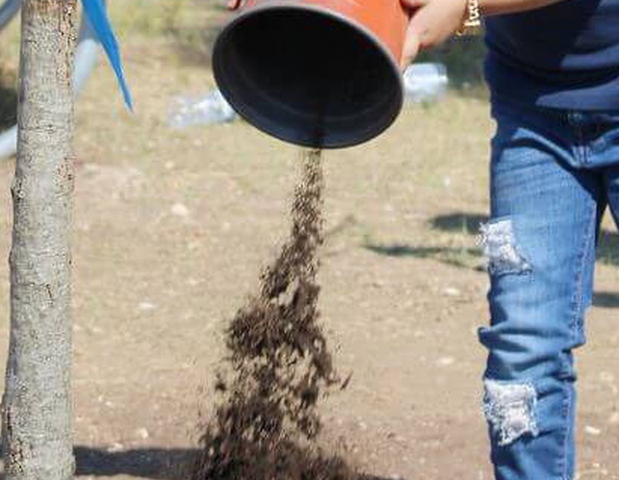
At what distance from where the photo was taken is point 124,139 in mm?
5764

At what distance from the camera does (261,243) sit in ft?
16.2

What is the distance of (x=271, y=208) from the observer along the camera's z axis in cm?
522

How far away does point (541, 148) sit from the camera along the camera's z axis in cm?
290

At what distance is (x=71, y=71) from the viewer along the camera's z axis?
2.34 metres

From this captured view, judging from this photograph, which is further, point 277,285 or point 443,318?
point 443,318

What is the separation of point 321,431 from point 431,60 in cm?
393

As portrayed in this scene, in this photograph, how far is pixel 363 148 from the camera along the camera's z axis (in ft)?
19.2

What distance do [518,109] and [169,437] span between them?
112cm

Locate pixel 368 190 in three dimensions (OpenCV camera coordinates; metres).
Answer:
(0.16, -0.14, 5.47)

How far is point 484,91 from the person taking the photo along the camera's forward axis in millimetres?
6583

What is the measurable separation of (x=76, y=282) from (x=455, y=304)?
89 centimetres

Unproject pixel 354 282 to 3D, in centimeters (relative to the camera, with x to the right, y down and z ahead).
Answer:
(11, 10, 466)

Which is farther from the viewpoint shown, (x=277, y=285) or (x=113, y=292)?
(x=113, y=292)

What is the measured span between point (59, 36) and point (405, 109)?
4.11 meters

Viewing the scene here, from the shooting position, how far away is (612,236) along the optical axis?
17.2 feet

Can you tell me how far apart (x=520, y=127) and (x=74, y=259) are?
2070 millimetres

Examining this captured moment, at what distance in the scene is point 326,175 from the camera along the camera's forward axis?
5.58 metres

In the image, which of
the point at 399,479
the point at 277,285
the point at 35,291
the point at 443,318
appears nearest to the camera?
the point at 35,291

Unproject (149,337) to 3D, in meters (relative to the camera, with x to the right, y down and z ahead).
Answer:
(-0.35, 0.21, 4.24)

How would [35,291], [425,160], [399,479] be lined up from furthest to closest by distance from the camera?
[425,160], [399,479], [35,291]

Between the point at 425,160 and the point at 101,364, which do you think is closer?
the point at 101,364

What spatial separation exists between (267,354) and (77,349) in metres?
1.34
